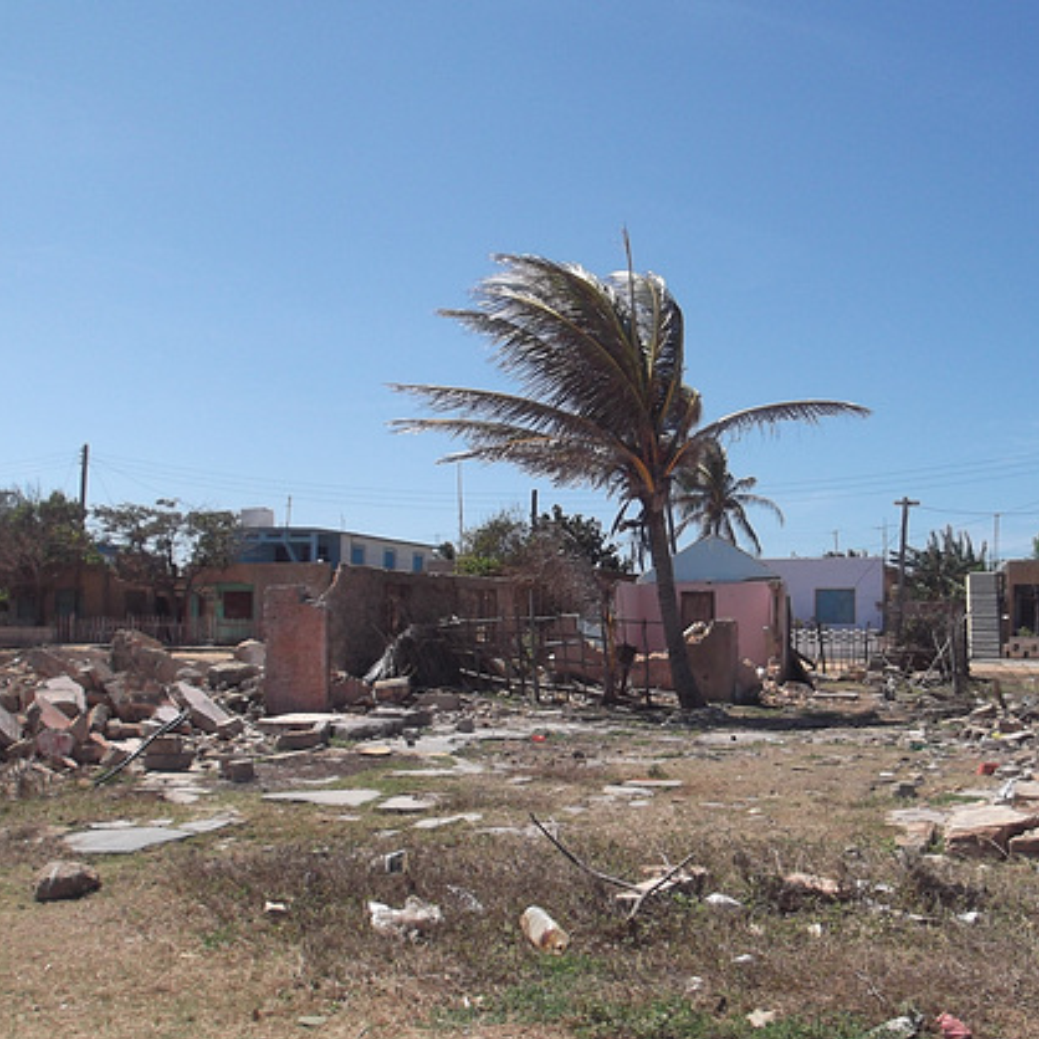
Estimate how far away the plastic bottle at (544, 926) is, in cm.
460.9
